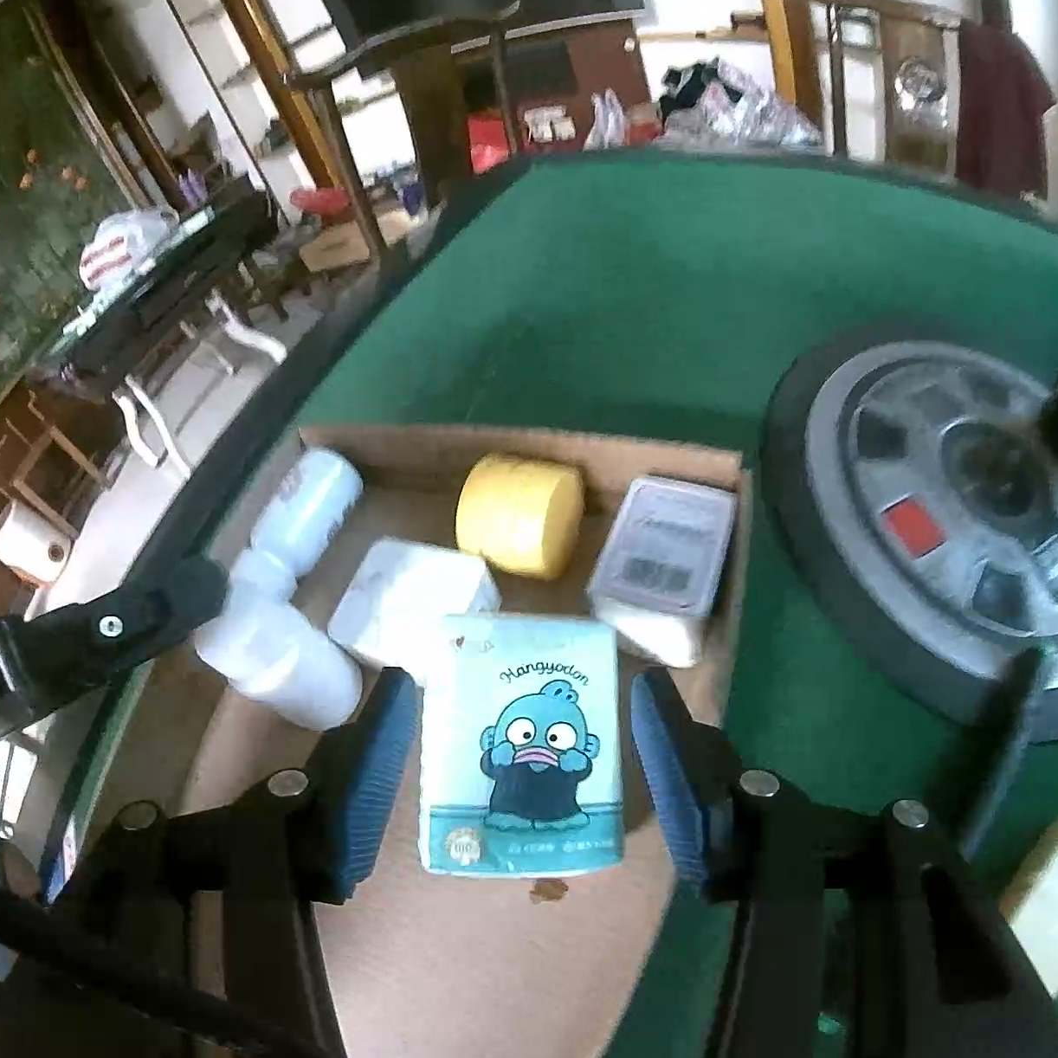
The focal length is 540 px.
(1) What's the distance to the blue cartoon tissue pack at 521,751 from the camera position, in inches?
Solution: It's about 5.0 in away.
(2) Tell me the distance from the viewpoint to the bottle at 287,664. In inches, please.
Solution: 6.3 in or so.
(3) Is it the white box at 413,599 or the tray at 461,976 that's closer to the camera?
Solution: The tray is in front.
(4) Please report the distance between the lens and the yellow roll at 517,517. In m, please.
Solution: It's about 0.178 m away.
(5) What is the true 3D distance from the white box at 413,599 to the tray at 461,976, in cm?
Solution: Roughly 12.8 cm.
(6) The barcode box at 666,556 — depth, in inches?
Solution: Around 5.9 in.
